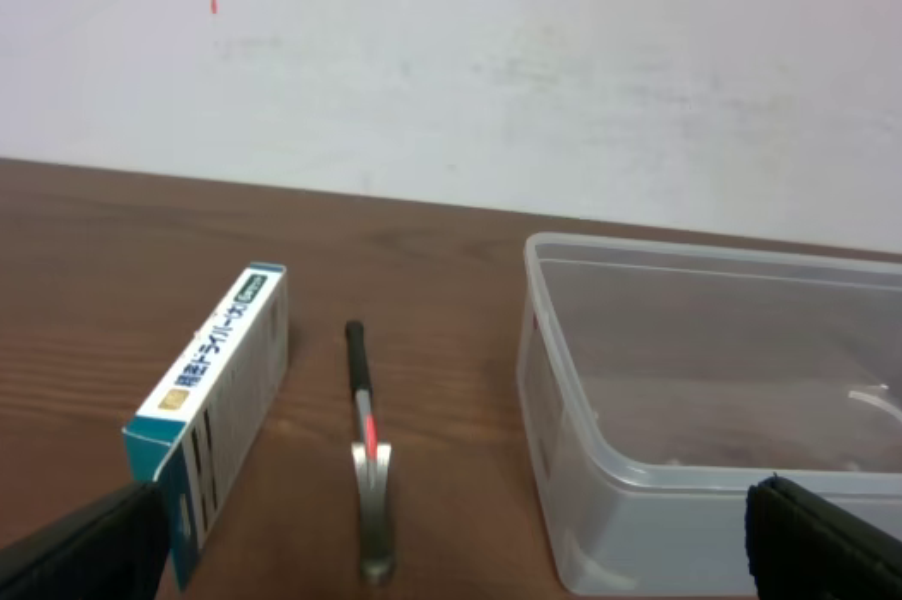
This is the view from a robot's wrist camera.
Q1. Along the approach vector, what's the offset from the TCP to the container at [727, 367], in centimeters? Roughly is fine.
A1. 28 cm

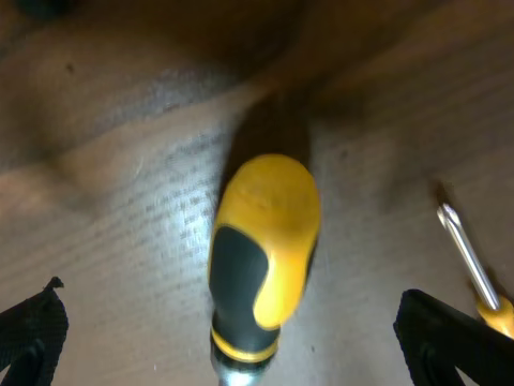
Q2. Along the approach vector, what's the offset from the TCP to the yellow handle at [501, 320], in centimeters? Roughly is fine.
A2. 2 cm

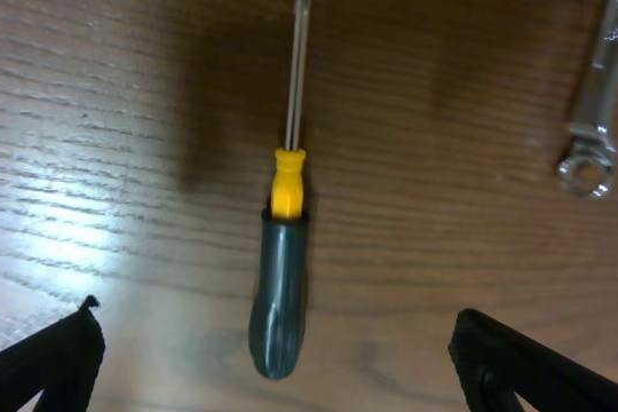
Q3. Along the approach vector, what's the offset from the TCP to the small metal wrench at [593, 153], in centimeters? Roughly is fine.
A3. 8 cm

